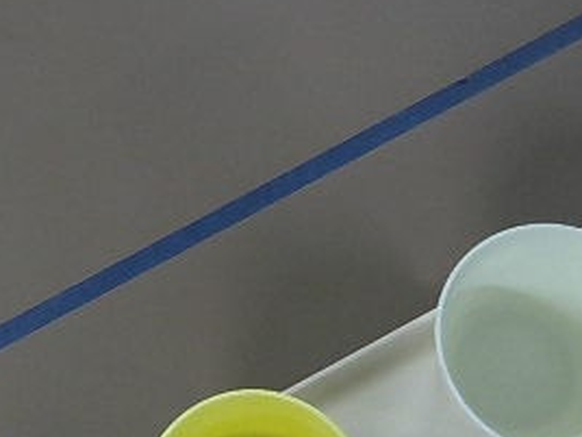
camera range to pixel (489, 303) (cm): 42.7
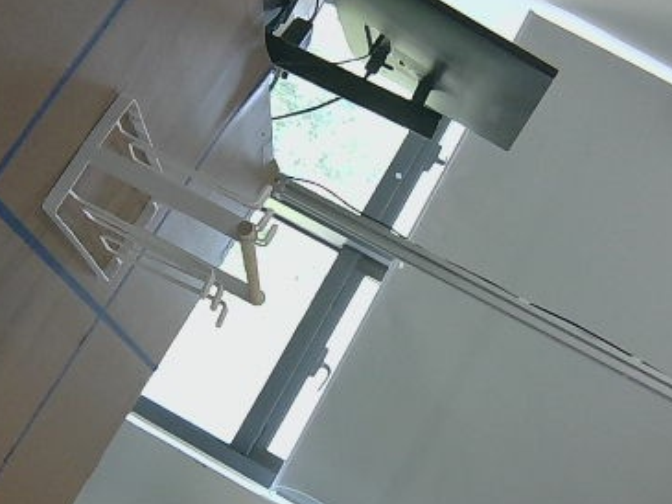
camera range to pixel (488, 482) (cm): 259.2
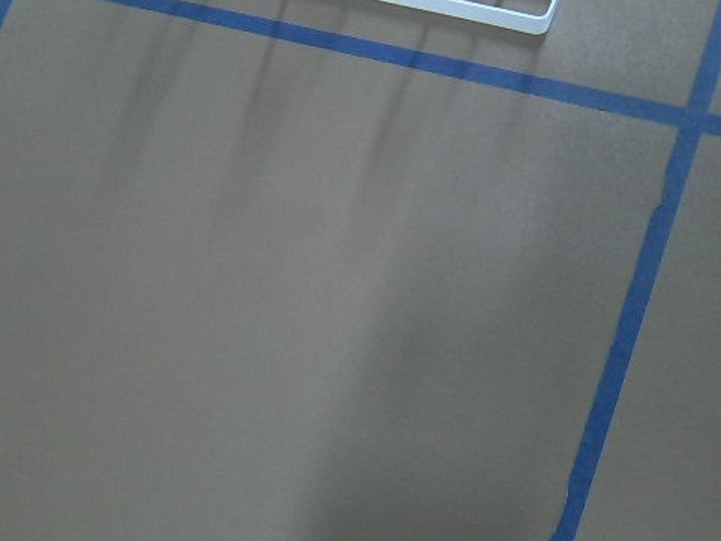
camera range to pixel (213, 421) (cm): 34.9
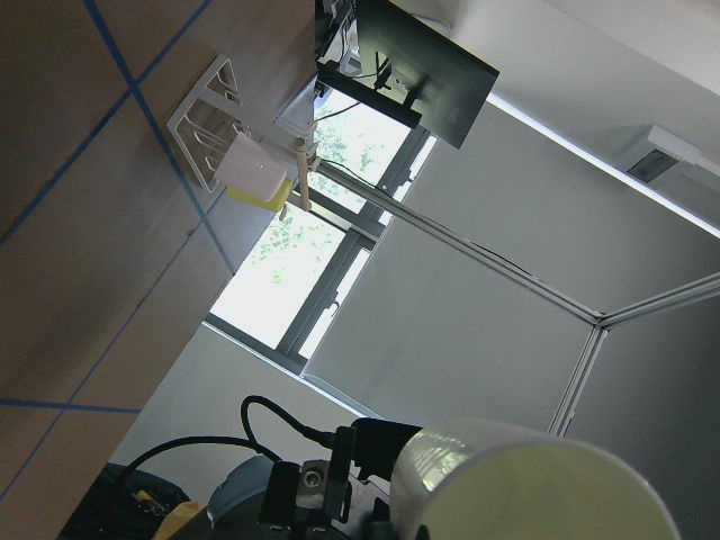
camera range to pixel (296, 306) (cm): 280.1
